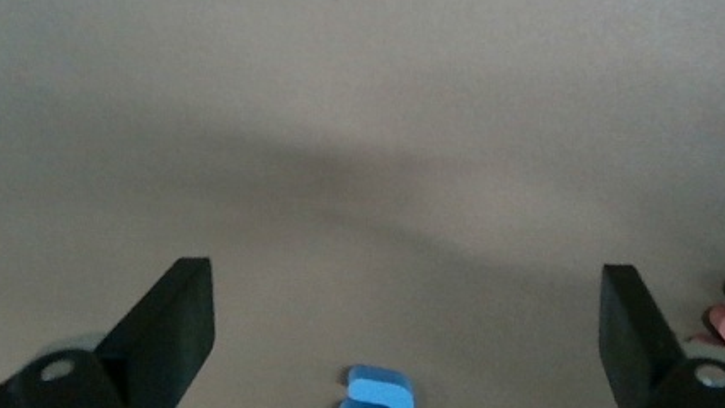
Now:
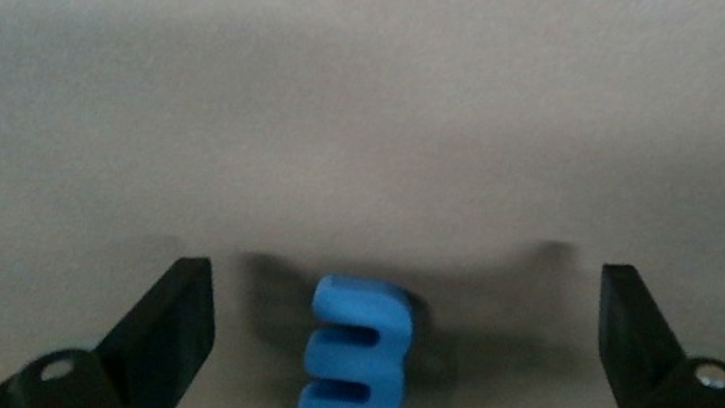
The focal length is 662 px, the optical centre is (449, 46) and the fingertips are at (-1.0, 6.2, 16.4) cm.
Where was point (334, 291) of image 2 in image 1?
[358, 380]
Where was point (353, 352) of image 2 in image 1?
out of view
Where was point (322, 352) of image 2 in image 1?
out of view
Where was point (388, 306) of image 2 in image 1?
[398, 392]
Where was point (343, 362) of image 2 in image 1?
out of view
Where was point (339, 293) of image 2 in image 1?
[362, 381]
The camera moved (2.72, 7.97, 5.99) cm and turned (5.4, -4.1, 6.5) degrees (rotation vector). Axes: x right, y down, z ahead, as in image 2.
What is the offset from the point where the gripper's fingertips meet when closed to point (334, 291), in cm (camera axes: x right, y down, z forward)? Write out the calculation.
In image 1: (358, 380)
Lens distortion: small
Without the rotation = (358, 380) rotated by (-5.4, 4.1, -6.5) degrees = (446, 466)
Parallax in y = 466 - 291 = 175 px
Pixels from centre = 466 - 46 = 420 px
Depth = (focal length * move down - pixels from centre * move ahead) / parallax = (662 * 7.97 - 420 * 5.99) / 175 = (5276.14 - 2515.8) / 175 = 2760.34 / 175 = 15.8 cm
Right of the camera = (x - centre x) * depth / focal length = (334 - 449) * 15.8 / 662 = -2.7 cm
Down from the camera = (y - centre y) * depth / focal length = (291 - 46) * 15.8 / 662 = 5.8 cm
Offset = (right, down, depth) - fingertips = (-2.7, 5.8, 15.8) - (-1.0, 6.2, 16.4) = (-1.7, -0.4, -0.6) cm
Between the fingers? yes
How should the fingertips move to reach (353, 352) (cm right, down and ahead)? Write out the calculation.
In image 1: out of view, so can't triangulate
Depth ~ 15.3 cm
Right of the camera = (x - centre x) * depth / focal length = (353 - 449) * 15.3 / 662 = -2.2 cm
Down from the camera = (y - centre y) * depth / focal length = (352 - 46) * 15.3 / 662 = 7.1 cm
Offset = (right, down, depth) - fingertips = (-2.2, 7.1, 15.3) - (-1.0, 6.2, 16.4) = (-1.2, 0.9, -1.1) cm
Between the fingers? yes
